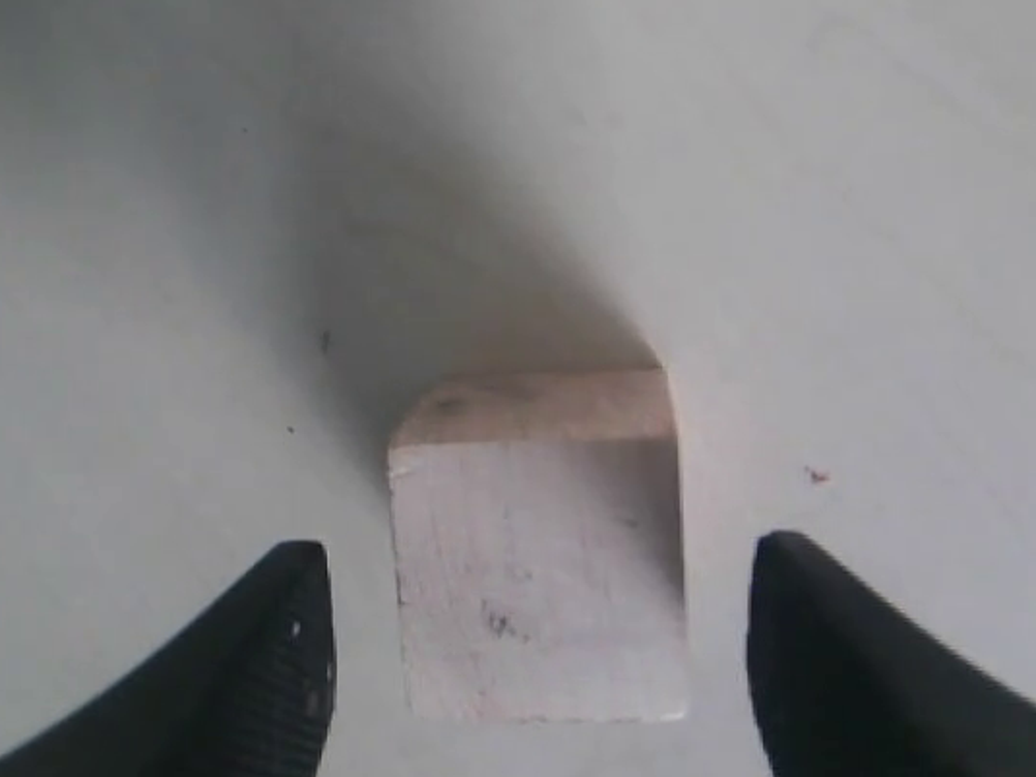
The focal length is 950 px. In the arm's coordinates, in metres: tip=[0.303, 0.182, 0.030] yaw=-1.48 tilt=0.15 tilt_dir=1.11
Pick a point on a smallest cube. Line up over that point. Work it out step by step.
Smallest cube: pixel (545, 566)
Where the gripper would land: (547, 581)
Offset right in the picture ≈ 0.000 m
Offset up in the picture ≈ 0.002 m
Picture right, in the arm's axes = (cos(yaw), sin(yaw)) = (cos(-1.48), sin(-1.48)) = (0.091, -0.996)
Picture up, in the arm's axes = (-sin(yaw), cos(yaw)) = (0.996, 0.091)
Move = offset right * picture right + offset up * picture up = 0.000 * (0.091, -0.996) + 0.002 * (0.996, 0.091) = (0.002, 0.000) m
Goal = tip + move = (0.303, 0.182) + (0.002, 0.000) = (0.305, 0.182) m
Distance to move = sqrt(0.002^2 + 0.000^2) = 0.002 m
Already lined up (within 0.02 m)? 0.002 < 0.02, so yes
